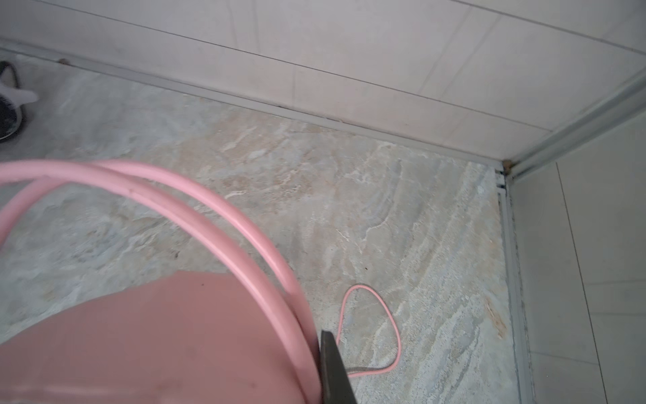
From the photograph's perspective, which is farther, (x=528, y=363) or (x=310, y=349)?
(x=528, y=363)

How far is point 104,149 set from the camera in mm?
371

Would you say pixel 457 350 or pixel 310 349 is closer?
pixel 310 349

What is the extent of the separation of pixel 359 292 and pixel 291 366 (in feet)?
0.934

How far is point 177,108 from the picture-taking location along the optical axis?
410 millimetres

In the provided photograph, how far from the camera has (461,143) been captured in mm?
449

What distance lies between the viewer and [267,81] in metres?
0.417

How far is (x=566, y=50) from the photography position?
0.286 metres

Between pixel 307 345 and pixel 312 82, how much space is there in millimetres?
421

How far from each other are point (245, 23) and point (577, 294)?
0.613 meters

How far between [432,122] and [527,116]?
0.454 feet

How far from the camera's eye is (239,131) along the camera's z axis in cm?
40.7

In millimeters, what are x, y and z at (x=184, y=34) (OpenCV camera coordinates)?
(-206, -279, 370)

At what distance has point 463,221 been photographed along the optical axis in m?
0.396

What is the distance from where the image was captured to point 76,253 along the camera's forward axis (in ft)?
1.043

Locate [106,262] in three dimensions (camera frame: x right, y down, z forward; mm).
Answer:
(-287, 58, 317)

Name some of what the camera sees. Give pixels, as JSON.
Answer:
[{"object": "pink cable", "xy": [391, 317]}, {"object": "strap", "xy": [253, 284]}]

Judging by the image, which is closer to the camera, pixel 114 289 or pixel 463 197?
pixel 114 289
